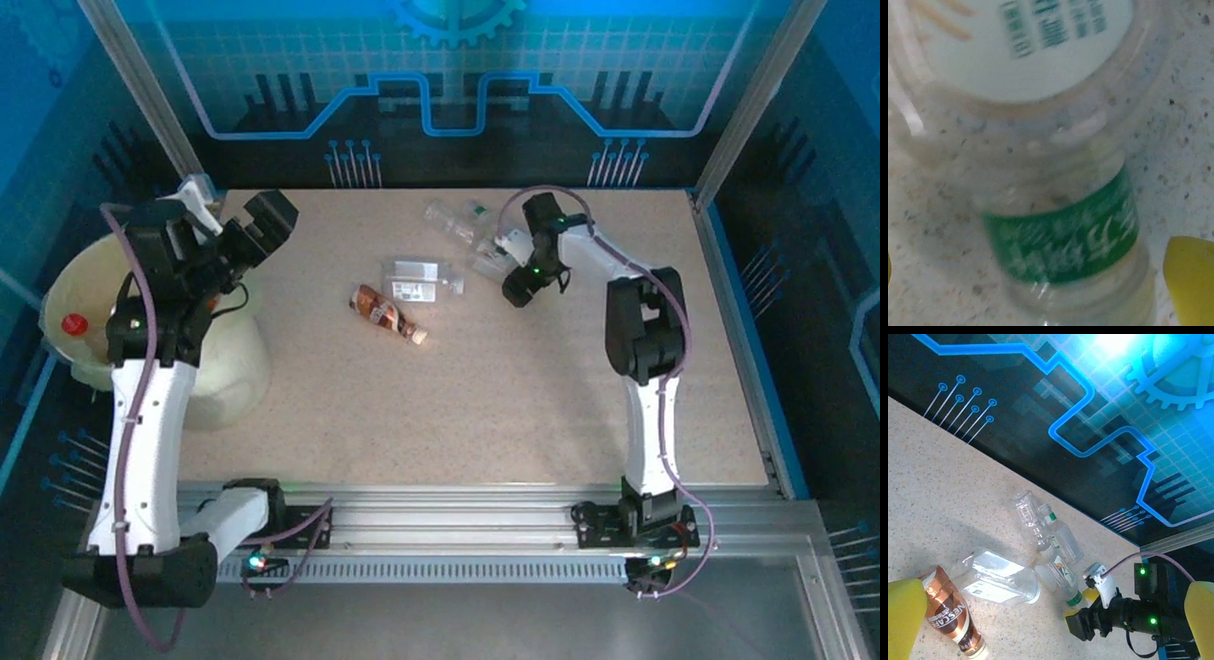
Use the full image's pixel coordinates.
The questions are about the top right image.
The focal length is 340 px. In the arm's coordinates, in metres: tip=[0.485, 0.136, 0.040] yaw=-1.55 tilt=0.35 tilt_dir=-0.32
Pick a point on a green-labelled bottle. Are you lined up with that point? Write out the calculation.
Green-labelled bottle: pixel (1063, 241)
Going straight down, the gripper lands at: (1025, 253)
Error right in the picture ≈ 0.004 m
Error up in the picture ≈ 0.016 m
Picture right, in the arm's axes = (cos(yaw), sin(yaw)) = (cos(-1.55), sin(-1.55)) = (0.021, -1.000)
Picture up, in the arm's axes = (-sin(yaw), cos(yaw)) = (1.000, 0.021)
Move = error right · picture right + error up · picture up = 0.004 · (0.021, -1.000) + 0.016 · (1.000, 0.021) = (0.016, -0.004) m
New position = tip + move = (0.485, 0.136) + (0.016, -0.004) = (0.501, 0.132) m
Length of the move = √(0.016² + (-0.004)²) = 0.016 m
Lined up (within 0.02 m)? 0.016 < 0.02, so yes
